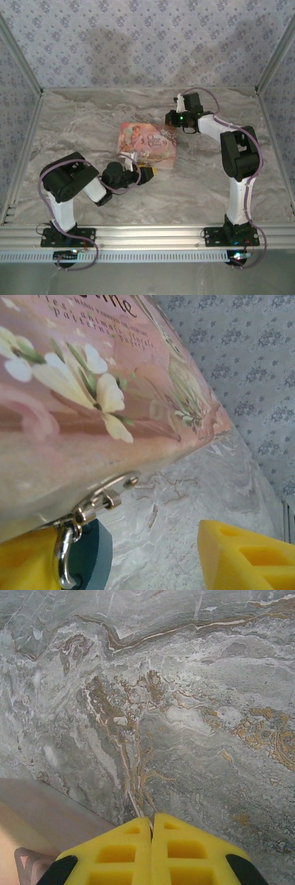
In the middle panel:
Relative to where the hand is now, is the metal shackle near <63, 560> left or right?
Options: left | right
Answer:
left
